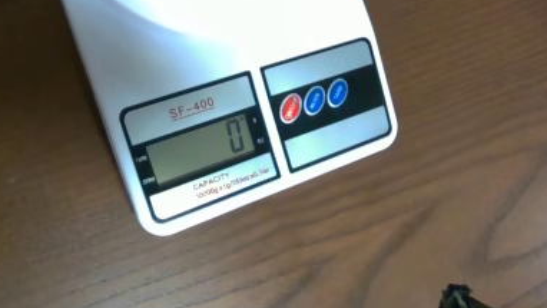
Estimate depth: the point at (63, 78). Report lengths in cm. 21.3 centimetres
please estimate depth for the point at (143, 270)
Report lengths in cm. 21.9 centimetres
i need the depth for the point at (509, 214)
Report lengths in cm. 31.7 centimetres
how about the point at (537, 222), is it farther than 16 centimetres from the camera
(yes/no) Yes
